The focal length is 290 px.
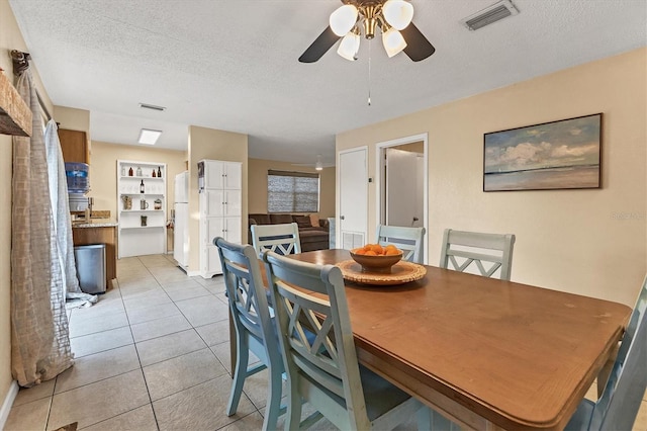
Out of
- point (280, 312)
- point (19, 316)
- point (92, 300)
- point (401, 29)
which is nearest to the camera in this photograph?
point (280, 312)

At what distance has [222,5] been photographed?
1809mm

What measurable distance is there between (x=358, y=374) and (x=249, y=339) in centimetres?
89

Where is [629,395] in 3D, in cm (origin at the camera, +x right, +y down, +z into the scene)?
(71, 42, 68)

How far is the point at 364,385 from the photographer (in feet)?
3.60

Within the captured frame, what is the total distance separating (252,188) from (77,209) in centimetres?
421

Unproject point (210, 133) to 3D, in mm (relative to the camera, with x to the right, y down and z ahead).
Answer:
(-1819, -1330, 4730)

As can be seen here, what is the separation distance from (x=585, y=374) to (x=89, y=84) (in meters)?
4.15

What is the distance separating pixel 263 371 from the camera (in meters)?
2.08

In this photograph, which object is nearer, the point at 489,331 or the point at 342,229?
the point at 489,331

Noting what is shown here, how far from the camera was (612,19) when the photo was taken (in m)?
1.92

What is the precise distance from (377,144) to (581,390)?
4029 millimetres

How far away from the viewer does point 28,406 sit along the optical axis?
1.70 meters

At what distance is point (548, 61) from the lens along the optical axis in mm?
2482

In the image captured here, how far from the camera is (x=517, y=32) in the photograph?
2072mm

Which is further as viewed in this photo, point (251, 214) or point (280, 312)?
point (251, 214)

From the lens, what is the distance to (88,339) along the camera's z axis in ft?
8.26

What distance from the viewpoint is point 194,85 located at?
9.84ft

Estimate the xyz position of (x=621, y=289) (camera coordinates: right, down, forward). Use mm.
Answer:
(2398, 599, 2361)

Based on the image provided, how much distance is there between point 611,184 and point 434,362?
8.95 feet

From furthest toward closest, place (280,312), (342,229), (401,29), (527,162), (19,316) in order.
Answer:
(342,229) → (527,162) → (19,316) → (401,29) → (280,312)

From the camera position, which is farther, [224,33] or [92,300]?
[92,300]

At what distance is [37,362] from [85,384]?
347mm
